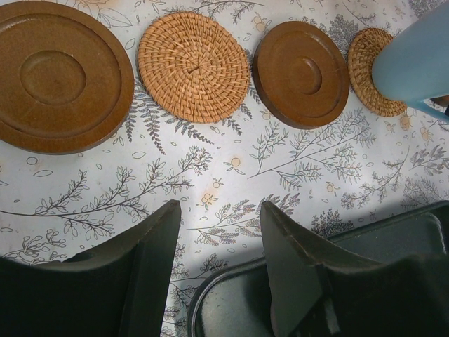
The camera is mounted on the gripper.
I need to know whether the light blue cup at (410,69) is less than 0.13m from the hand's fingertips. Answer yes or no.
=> No
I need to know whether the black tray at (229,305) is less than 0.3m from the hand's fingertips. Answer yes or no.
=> Yes
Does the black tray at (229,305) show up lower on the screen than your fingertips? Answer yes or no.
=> Yes
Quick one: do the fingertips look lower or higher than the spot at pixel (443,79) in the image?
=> Lower
